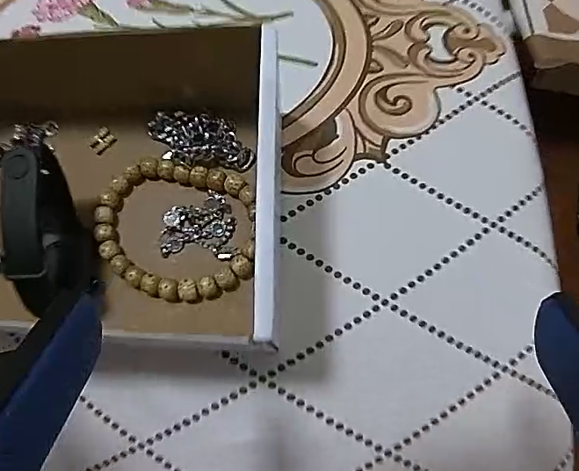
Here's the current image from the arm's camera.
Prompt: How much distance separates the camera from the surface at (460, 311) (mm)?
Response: 236 mm

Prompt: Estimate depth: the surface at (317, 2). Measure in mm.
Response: 285 mm

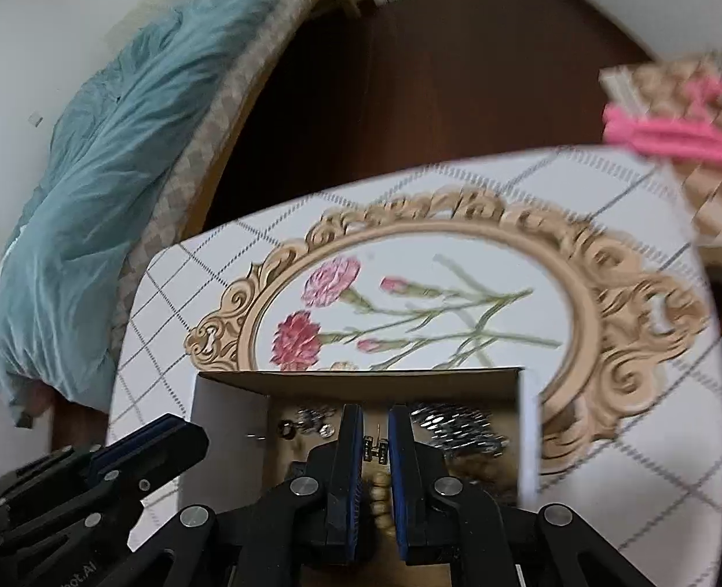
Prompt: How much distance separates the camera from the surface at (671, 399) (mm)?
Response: 133 mm

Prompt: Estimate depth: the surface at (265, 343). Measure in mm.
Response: 271 mm

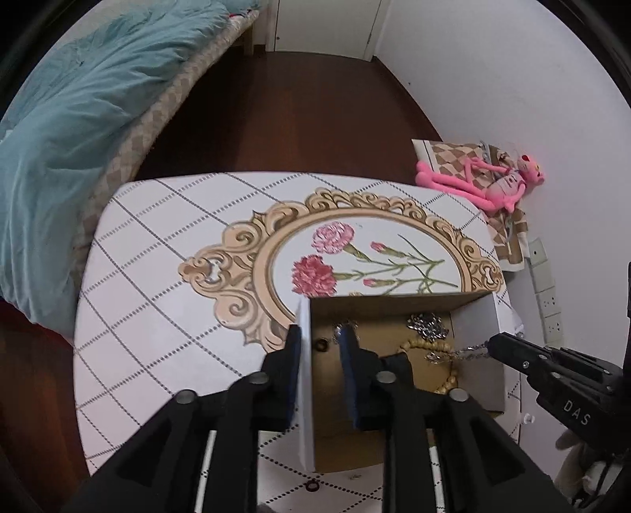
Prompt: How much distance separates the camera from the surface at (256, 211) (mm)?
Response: 259 mm

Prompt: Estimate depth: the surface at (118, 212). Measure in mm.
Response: 230 mm

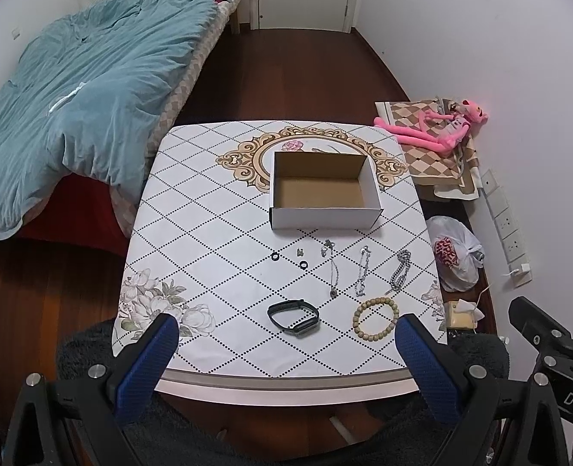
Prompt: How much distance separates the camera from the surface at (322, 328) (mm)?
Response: 385 mm

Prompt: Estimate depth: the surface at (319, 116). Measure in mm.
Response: 1288 mm

